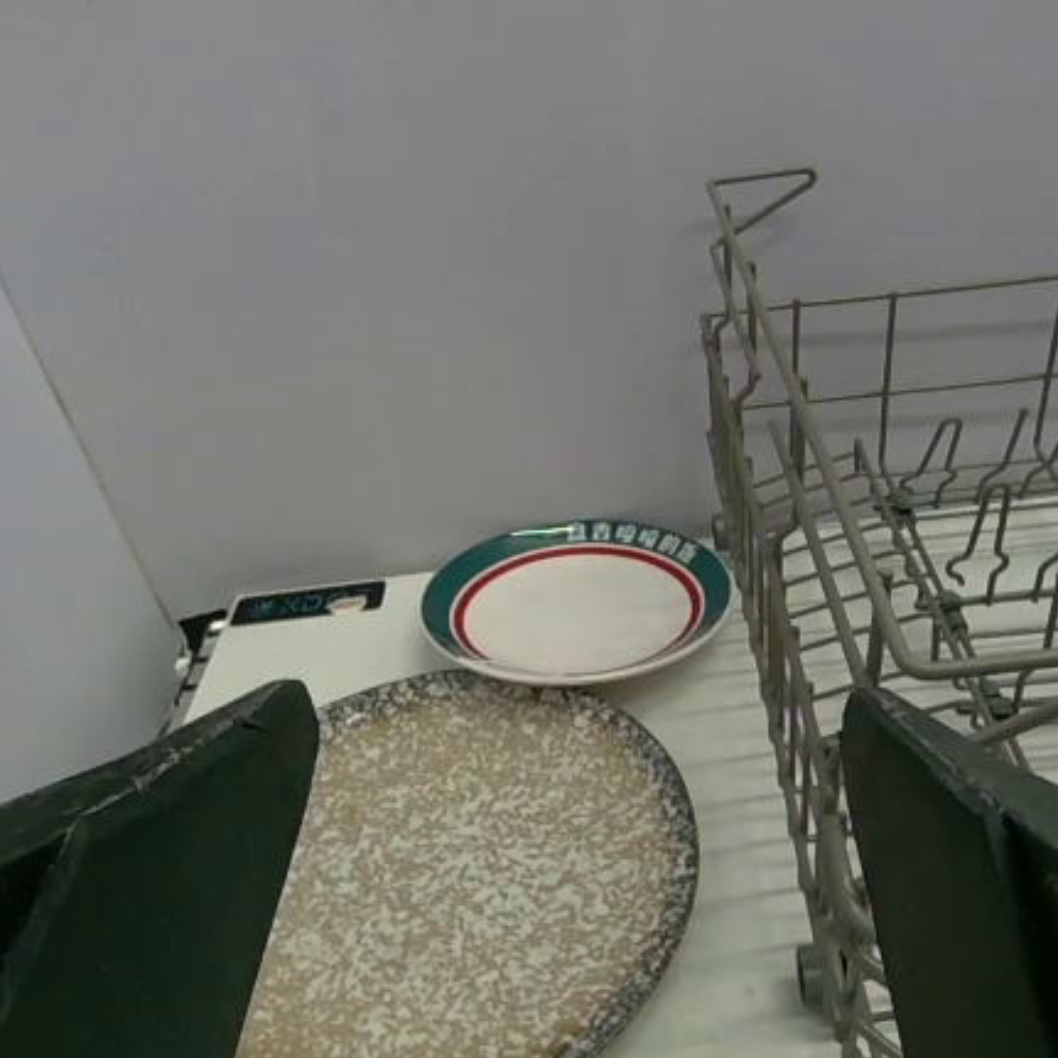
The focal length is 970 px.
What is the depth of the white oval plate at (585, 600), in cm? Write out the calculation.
Actual size ≈ 19.4 cm
Opposite edges: (423, 602), (727, 602)
Size in the image = 727 - 423 = 304 px
Depth = focal length × actual size / size in the image = 970 × 19.4 / 304 = 61.9 cm
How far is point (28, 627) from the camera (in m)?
0.535
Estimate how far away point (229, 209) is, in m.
0.546
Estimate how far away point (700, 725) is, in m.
0.548
